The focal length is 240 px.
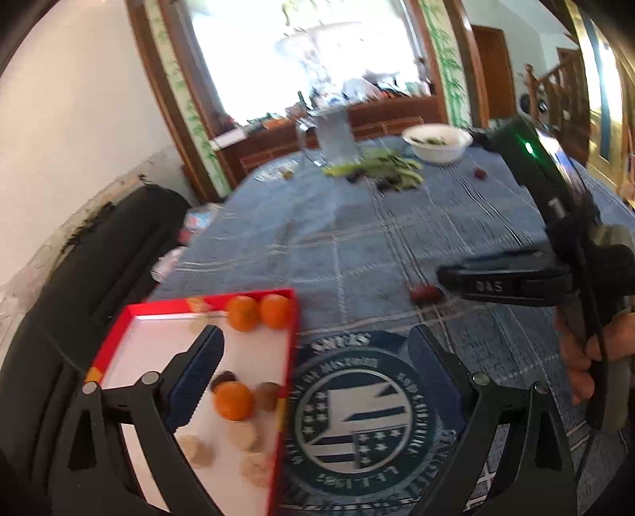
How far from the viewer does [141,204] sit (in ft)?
3.11

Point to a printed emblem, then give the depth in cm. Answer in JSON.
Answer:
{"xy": [357, 413], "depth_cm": 15.0}

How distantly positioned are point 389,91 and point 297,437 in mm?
1318

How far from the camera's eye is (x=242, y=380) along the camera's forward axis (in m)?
0.19

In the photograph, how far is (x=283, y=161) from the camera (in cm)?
68.0

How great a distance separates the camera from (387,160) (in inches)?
18.12

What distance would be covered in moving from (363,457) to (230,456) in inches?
3.89

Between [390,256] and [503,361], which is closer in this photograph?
[503,361]

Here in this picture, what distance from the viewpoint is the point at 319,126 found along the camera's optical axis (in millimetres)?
461

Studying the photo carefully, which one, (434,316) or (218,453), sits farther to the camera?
(434,316)

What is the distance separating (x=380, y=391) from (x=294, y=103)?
137.3 centimetres

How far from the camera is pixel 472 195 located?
31.2 cm

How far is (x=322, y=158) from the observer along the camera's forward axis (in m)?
0.52

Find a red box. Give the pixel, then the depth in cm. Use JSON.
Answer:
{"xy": [131, 317], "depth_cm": 27.9}

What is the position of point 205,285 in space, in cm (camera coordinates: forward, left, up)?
(32.4, 15.6, -3.4)

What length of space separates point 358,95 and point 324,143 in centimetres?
75.6

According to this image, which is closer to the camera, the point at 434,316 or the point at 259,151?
the point at 434,316

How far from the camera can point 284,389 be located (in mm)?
161

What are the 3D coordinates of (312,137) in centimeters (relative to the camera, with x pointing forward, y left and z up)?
(107.8, 1.3, 60.5)
